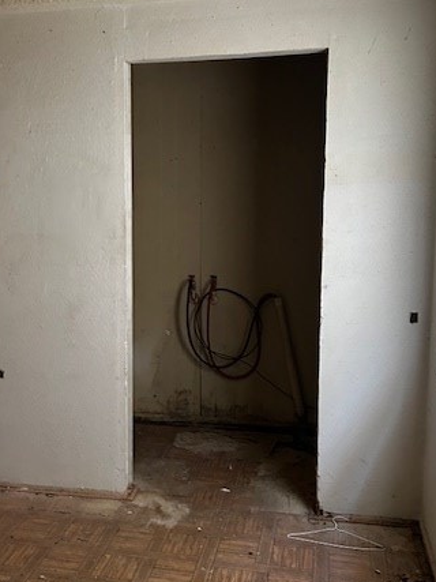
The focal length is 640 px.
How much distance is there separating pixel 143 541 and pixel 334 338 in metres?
1.29

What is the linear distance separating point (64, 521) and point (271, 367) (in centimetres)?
180

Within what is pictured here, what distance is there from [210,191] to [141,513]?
6.96 ft

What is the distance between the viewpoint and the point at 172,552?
282 cm

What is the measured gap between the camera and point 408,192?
116 inches

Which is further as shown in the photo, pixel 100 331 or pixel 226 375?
pixel 226 375

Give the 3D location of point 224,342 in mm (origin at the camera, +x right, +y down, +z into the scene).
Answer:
(40, 356, 4415)

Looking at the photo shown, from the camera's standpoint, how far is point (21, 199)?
326 centimetres

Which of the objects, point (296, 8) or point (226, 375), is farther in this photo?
point (226, 375)

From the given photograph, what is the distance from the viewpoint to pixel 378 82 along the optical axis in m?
2.91

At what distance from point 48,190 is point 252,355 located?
6.10 ft

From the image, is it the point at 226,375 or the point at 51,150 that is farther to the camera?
the point at 226,375

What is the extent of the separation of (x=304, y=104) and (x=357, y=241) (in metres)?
1.47

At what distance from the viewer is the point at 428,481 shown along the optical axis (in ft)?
9.60

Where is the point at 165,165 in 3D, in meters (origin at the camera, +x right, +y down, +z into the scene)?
(-0.36, -0.85, 4.32)

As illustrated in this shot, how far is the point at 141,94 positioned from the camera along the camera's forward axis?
4283 millimetres

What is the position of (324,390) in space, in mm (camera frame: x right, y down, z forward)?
(514, 479, 3116)

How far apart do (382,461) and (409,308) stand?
2.45 ft

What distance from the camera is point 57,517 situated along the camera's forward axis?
3.11 meters

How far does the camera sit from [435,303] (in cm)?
290

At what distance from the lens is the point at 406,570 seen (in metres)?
2.72
